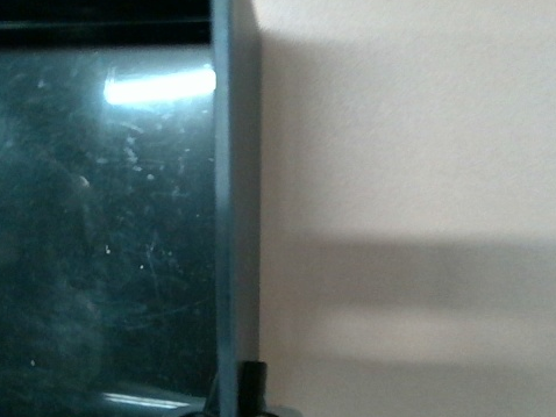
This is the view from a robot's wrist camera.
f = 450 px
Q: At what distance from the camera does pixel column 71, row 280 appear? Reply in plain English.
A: In camera coordinates, pixel column 71, row 280 has a depth of 8 in.
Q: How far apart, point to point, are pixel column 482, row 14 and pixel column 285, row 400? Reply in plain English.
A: The direct distance between pixel column 482, row 14 and pixel column 285, row 400 works out to 7 in.
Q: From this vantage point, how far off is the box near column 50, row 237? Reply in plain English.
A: The scene depth at the box near column 50, row 237 is 8 in.
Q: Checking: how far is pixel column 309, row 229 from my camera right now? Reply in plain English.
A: From the viewpoint of this photo, pixel column 309, row 229 is 8 in away.
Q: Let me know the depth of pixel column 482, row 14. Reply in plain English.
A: Relative to the camera, pixel column 482, row 14 sits at a depth of 7 in.
